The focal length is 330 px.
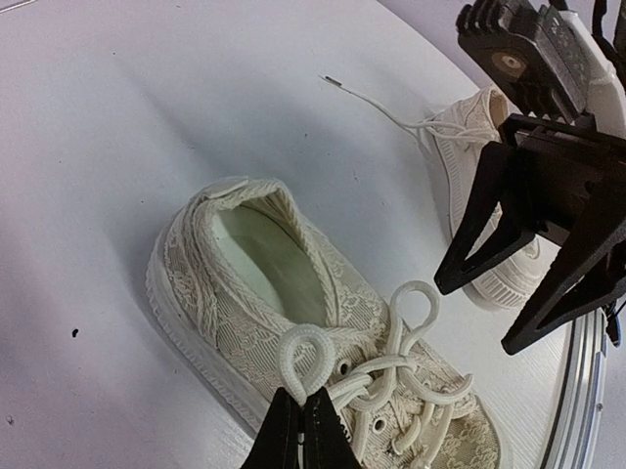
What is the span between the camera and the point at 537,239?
0.263 meters

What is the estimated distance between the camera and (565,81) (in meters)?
0.083

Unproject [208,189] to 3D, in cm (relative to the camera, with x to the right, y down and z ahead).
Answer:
(-3.2, -1.3, 10.9)

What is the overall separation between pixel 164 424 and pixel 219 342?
65 millimetres

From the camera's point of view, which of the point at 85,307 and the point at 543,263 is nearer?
the point at 85,307

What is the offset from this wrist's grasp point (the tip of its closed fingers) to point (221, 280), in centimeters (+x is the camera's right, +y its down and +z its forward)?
(-2.8, -3.4, 1.4)

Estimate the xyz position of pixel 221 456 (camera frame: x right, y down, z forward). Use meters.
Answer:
(-0.041, 0.113, 0.135)

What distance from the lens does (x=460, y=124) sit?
31.6 centimetres

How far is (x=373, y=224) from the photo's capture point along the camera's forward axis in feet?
0.823

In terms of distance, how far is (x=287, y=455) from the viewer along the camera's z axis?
0.060 m

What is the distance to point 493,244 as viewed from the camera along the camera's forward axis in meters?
0.166

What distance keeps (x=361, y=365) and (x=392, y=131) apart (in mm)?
266

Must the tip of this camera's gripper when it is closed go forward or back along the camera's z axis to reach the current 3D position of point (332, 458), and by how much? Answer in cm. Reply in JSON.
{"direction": "back", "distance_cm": 3.6}

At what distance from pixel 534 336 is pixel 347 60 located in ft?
1.192

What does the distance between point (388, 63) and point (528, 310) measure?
1.343 ft

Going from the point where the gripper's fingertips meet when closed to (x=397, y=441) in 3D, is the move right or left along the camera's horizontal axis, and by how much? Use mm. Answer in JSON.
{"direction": "right", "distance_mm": 40}

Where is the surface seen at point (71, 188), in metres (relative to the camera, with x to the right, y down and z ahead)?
(-0.141, -0.024, 0.168)

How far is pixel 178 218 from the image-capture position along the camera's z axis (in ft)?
0.415

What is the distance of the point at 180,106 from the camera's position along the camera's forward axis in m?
0.231

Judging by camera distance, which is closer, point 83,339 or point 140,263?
point 83,339

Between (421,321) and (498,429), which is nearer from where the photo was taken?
(498,429)

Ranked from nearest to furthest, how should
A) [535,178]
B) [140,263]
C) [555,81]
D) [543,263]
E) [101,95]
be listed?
[555,81], [535,178], [140,263], [101,95], [543,263]

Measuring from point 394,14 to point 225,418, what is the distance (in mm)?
765

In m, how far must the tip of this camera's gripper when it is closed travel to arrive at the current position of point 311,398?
0.013

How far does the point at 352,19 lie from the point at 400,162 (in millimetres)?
313

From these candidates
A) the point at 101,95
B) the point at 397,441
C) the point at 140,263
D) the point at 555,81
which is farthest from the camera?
the point at 101,95

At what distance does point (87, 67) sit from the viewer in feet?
0.699
